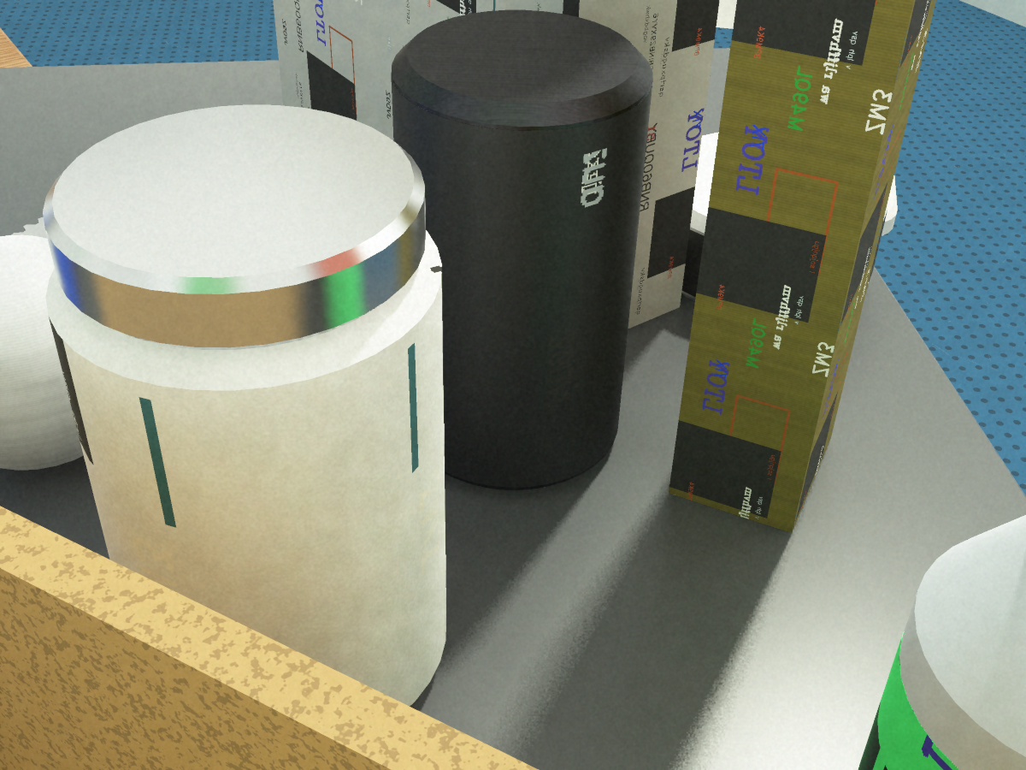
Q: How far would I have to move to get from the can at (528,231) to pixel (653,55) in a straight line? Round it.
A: 4 in
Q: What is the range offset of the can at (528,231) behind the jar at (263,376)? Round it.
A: 3 in
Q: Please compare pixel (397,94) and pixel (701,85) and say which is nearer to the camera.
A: Pixel (397,94)
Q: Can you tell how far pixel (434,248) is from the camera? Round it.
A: 10 in
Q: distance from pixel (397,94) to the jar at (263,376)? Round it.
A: 4 in
